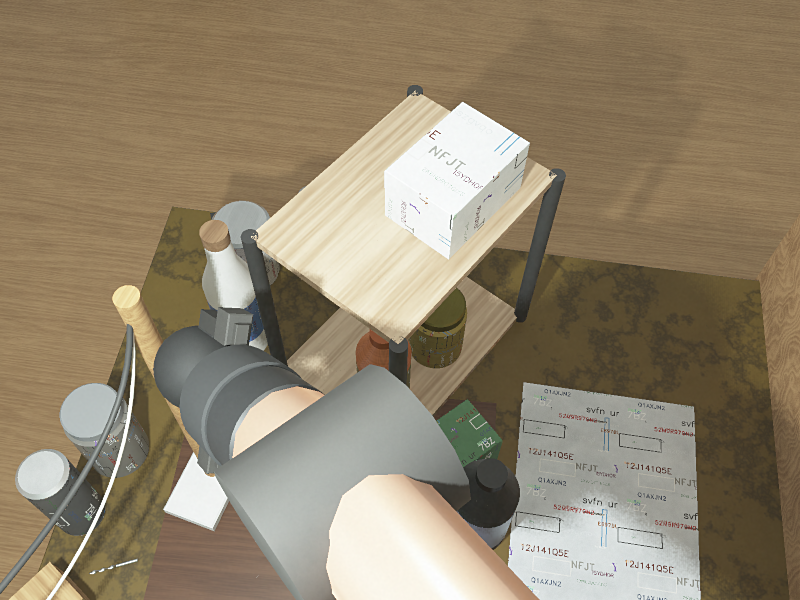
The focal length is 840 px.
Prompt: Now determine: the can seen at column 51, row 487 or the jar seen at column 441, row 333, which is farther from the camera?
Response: The jar

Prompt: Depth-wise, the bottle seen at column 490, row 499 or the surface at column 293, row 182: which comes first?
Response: The bottle seen at column 490, row 499

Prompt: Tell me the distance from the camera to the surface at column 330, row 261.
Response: 79.0 centimetres

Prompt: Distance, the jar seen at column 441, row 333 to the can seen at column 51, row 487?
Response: 44.1 centimetres

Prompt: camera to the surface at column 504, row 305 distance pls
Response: 108.8 centimetres

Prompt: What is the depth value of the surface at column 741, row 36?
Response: 238.3 centimetres

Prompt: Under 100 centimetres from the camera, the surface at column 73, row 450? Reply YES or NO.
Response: NO

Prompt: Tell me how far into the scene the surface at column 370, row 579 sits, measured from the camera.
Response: 38.0 centimetres

